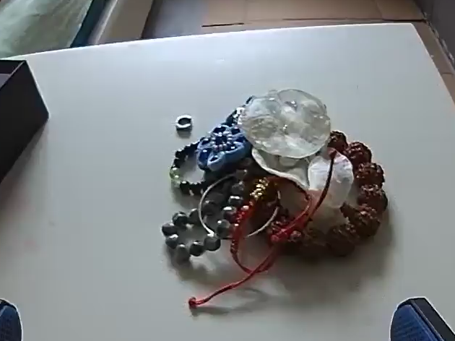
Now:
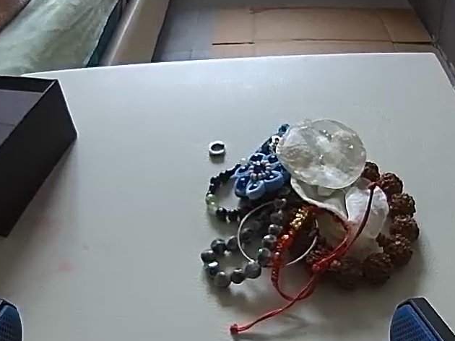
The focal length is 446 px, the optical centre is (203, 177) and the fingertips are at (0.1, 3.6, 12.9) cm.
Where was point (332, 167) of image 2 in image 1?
[296, 136]
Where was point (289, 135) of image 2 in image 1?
[252, 106]
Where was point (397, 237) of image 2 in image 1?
[363, 207]
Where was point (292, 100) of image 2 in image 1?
[264, 73]
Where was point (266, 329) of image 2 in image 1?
[225, 303]
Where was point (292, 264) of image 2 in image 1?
[252, 235]
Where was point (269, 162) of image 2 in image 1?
[231, 133]
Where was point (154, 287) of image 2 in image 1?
[116, 262]
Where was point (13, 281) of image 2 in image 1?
out of view
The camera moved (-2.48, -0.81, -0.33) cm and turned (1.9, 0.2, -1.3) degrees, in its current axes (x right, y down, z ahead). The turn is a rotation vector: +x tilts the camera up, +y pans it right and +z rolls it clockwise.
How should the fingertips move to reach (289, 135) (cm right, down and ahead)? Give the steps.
In image 1: (252, 106)
Lens distortion: small
Without the rotation = (252, 106) rotated by (-1.9, -0.2, 1.3) degrees = (252, 122)
Parallax in x = 252 - 289 = -37 px
Pixels from centre = 252 - 203 = 49 px
Depth = (focal length * move right - pixels from centre * move ahead) / parallax = (446 * (-2.48) - 49 * (-0.33)) / (-37) = (-1106.08 - (-16.17)) / (-37) = -1089.91 / (-37) = 29.5 cm
Right of the camera = (x - centre x) * depth / focal length = (289 - 203) * 29.5 / 446 = 5.7 cm
Down from the camera = (y - centre y) * depth / focal length = (135 - 177) * 29.5 / 446 = -2.8 cm
From the fingertips = (right, down, depth) - fingertips = (5.7, -2.8, 29.5) - (0.1, 3.6, 12.9) = (5.6, -6.4, 16.6) cm
Between the fingers? no
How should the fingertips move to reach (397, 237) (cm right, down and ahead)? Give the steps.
In image 1: (363, 207)
Lens distortion: too large to triangulate
Depth ≈ 24.2 cm
Right of the camera ≈ 11.3 cm
Down from the camera ≈ 3.5 cm
From the fingertips = (right, down, depth) - fingertips = (11.3, 3.5, 24.2) - (0.1, 3.6, 12.9) = (11.2, -0.1, 11.3) cm
Between the fingers? no
